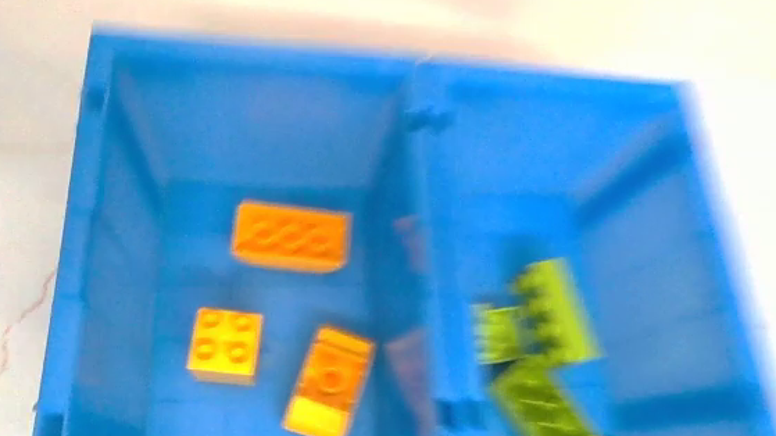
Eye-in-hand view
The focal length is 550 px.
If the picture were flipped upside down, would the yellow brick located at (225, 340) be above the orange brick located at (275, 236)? yes
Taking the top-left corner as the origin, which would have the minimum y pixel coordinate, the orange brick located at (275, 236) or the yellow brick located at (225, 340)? the orange brick
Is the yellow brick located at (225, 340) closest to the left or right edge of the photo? left
